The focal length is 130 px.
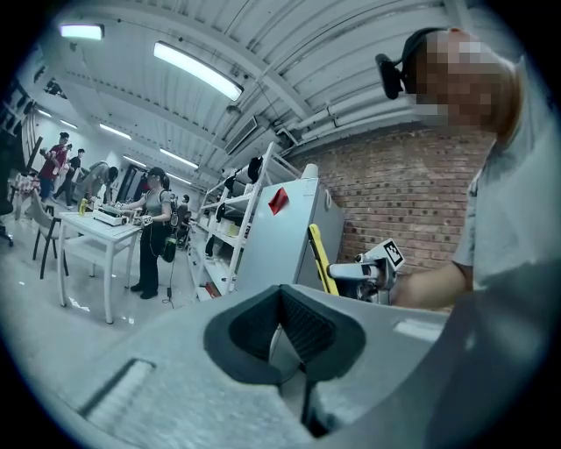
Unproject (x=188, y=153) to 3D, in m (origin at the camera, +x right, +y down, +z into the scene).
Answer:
(-2.834, -2.128, 3.287)

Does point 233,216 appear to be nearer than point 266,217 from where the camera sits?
No

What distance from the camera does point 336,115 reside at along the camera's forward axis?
1178 millimetres

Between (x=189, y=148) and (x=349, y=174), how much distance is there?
4101 mm

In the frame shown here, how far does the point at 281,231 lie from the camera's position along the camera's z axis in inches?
30.47

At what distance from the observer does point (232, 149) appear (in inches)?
91.09

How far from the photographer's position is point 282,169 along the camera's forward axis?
134.7 cm

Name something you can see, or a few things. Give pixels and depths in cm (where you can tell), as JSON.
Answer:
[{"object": "table", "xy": [97, 223]}, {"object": "knife", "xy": [320, 258], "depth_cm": 23.3}]

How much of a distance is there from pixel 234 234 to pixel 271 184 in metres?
0.75

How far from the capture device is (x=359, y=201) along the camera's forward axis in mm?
1077

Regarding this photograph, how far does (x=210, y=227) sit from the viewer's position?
183.7 cm

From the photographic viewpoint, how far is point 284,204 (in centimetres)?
82.1

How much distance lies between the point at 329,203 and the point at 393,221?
56.5 centimetres

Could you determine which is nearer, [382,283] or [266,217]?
[382,283]

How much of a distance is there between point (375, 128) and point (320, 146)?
0.74 meters

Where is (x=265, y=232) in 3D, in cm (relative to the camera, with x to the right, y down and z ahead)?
(-10.4, 6.9, 87.3)

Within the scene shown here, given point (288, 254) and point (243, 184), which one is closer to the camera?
point (288, 254)

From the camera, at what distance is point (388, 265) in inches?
8.17
